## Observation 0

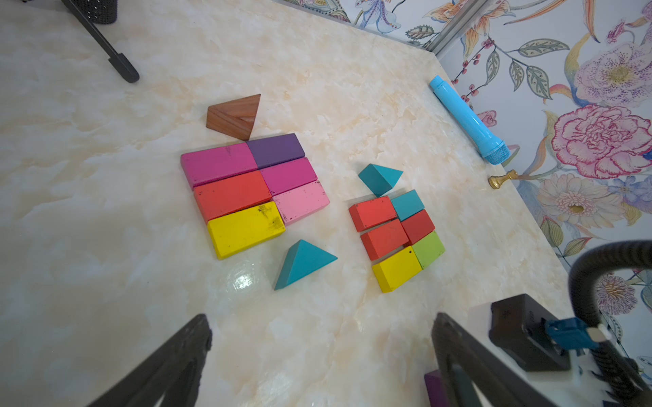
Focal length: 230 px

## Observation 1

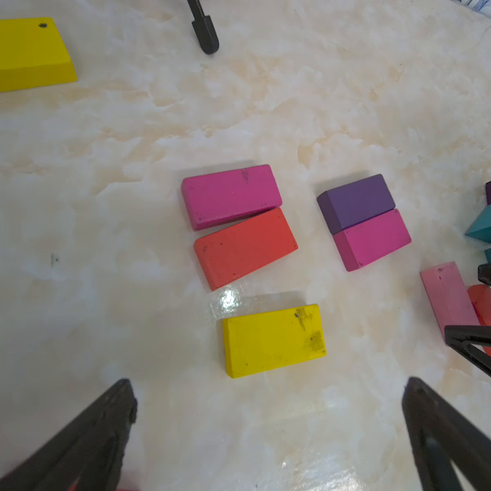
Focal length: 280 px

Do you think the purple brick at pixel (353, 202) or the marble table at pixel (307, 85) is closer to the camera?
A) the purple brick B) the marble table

A)

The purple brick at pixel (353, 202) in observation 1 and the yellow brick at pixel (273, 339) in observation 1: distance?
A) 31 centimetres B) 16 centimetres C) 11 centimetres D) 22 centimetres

C)

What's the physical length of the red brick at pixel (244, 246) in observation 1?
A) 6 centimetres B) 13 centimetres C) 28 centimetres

A)

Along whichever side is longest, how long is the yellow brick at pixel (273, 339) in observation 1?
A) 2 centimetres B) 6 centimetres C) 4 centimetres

B)

